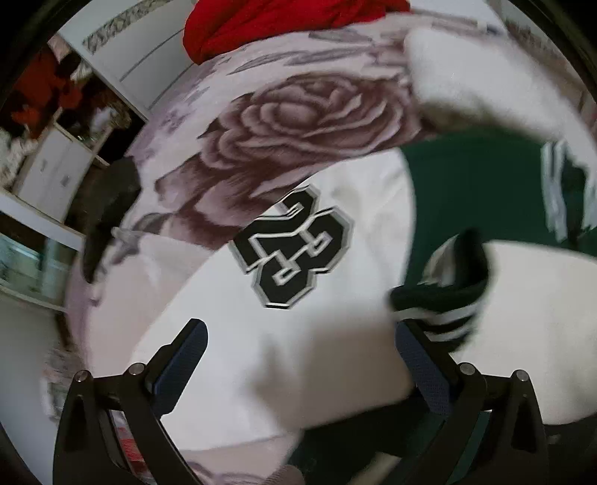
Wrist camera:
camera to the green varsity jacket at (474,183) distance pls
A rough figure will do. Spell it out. twenty centimetres
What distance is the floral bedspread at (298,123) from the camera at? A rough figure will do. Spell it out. thirty-one centimetres
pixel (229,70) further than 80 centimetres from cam no
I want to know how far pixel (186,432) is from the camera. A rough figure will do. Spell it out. twenty centimetres
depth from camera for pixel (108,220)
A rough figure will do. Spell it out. thirty-eight centimetres
